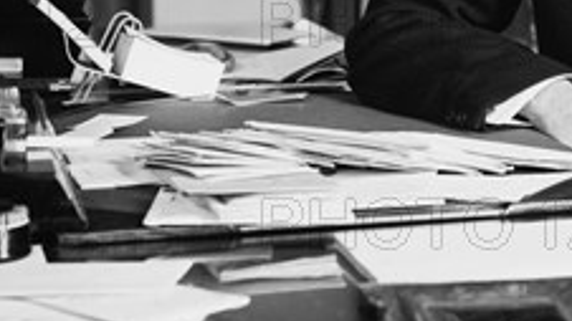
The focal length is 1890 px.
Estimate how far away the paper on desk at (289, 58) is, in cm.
240.0
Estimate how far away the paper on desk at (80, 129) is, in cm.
186.9
